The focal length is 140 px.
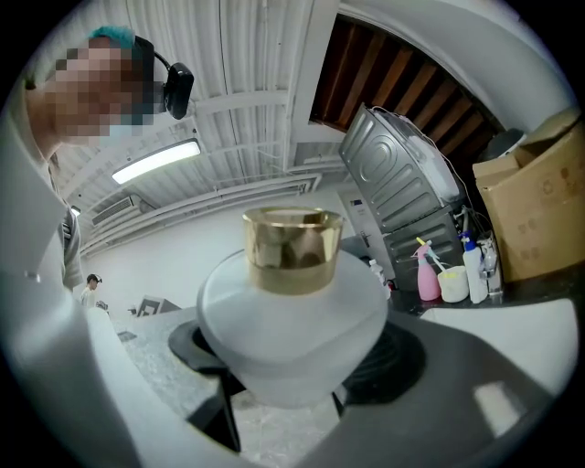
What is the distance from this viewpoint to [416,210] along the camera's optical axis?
642mm

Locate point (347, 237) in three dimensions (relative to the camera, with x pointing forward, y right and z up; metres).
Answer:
(2.546, 1.031, -0.058)

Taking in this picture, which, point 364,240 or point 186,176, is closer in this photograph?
point 186,176

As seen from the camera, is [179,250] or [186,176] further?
[179,250]

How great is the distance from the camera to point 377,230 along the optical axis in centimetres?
271.3

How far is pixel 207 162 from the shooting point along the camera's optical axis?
1751 millimetres

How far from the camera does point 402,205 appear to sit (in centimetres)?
72.2

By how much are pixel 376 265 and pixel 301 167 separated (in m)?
1.996

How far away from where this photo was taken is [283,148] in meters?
1.714

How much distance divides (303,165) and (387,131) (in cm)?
164.3

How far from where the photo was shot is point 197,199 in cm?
193.1

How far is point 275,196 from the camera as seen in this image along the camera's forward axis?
2.581 metres

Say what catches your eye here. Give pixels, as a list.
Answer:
- bottle [291, 321]

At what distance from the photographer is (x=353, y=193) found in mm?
2998

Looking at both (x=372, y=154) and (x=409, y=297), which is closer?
(x=409, y=297)

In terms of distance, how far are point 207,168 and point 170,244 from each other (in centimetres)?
154.7

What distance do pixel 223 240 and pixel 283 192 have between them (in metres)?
1.427

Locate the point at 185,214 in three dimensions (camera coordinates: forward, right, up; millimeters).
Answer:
(2213, -2072, 378)
